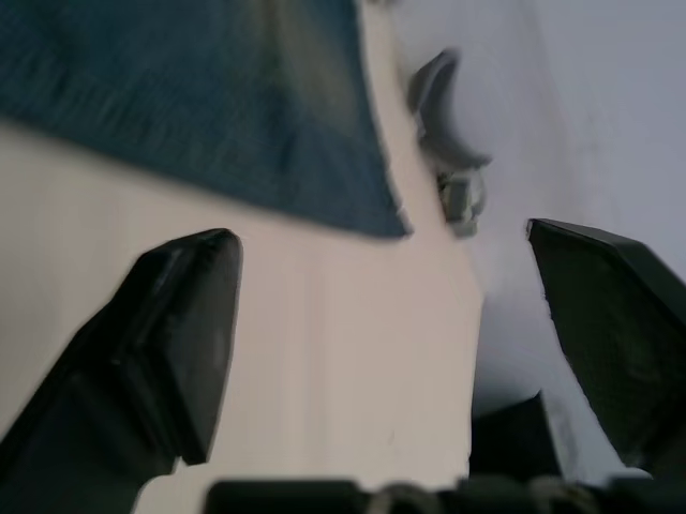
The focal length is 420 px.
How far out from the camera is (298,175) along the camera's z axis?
0.251m

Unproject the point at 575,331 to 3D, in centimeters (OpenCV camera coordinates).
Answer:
(4.7, 1.5, 8.3)

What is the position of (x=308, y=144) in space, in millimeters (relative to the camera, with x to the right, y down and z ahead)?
(-22, -72, 273)

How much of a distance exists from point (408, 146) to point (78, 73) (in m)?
0.503

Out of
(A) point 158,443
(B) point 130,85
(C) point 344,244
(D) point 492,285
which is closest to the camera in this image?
(A) point 158,443

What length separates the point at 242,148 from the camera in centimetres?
20.7

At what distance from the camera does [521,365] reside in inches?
31.69

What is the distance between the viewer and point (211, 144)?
185 mm

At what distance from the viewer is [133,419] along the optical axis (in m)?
0.061

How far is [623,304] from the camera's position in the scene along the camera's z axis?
0.223 feet

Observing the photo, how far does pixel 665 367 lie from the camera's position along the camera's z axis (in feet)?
0.202

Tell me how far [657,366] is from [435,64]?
66.9cm

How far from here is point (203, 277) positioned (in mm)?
73

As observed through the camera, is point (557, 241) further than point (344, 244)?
No

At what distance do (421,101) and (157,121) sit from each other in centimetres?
56.3

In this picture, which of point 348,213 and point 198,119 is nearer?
point 198,119

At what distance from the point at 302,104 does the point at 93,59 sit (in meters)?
0.159

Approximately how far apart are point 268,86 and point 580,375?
0.225m

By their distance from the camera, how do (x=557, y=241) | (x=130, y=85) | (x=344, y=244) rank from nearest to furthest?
(x=557, y=241) → (x=130, y=85) → (x=344, y=244)

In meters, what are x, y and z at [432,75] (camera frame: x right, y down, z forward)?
(0.140, -0.279, 0.647)

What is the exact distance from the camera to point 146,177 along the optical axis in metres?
0.147

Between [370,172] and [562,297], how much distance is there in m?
0.313

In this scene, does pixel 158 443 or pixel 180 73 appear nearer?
pixel 158 443
